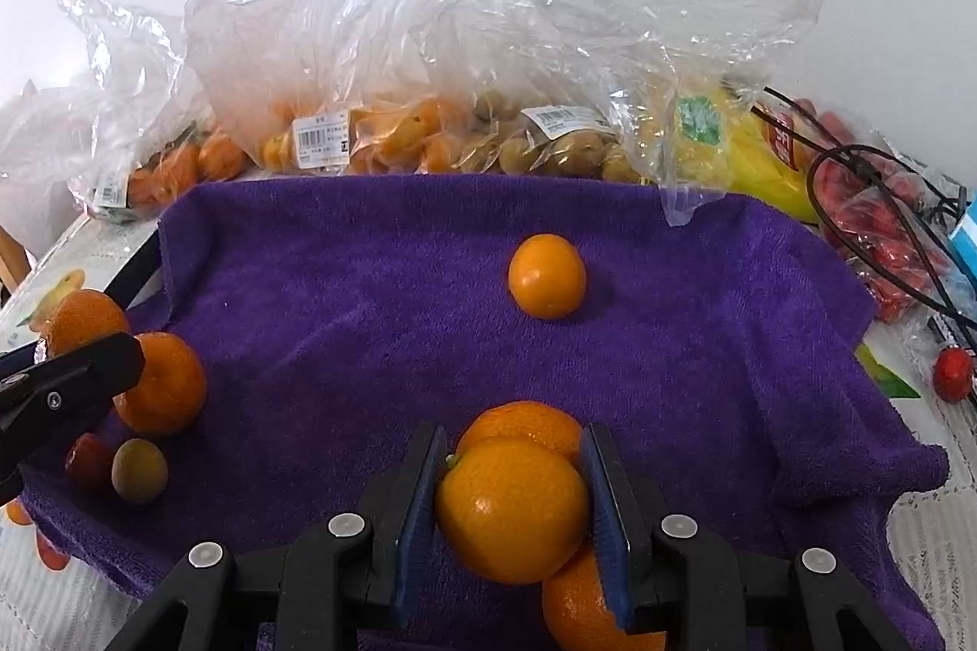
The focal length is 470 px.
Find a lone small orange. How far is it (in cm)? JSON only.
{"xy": [547, 275], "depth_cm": 18.4}
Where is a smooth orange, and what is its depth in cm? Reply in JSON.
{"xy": [512, 509], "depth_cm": 9.0}
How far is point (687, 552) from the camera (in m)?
0.067
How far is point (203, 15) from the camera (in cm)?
12.9
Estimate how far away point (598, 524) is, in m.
0.088
